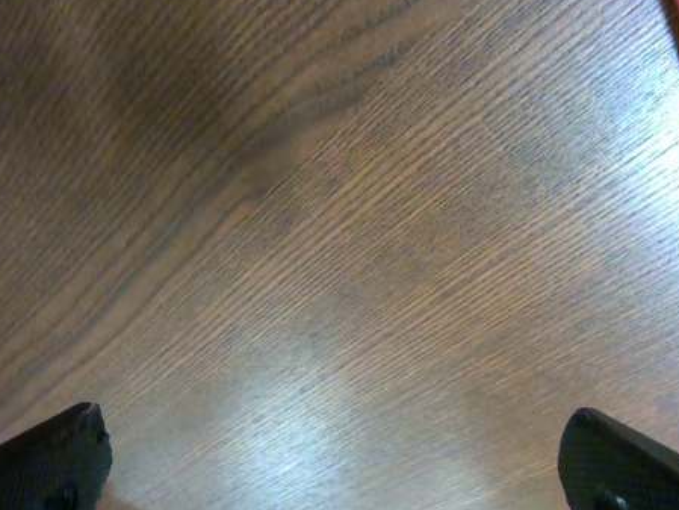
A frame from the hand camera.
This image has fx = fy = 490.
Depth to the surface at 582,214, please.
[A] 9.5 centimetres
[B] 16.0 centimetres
[B]
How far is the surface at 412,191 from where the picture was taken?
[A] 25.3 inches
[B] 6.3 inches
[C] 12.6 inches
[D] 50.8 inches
[B]
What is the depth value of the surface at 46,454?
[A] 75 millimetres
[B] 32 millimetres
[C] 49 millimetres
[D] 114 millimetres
[A]
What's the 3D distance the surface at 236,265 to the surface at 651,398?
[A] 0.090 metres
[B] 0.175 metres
[B]
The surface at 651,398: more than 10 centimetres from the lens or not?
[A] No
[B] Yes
[B]
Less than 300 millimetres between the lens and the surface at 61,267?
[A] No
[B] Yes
[B]
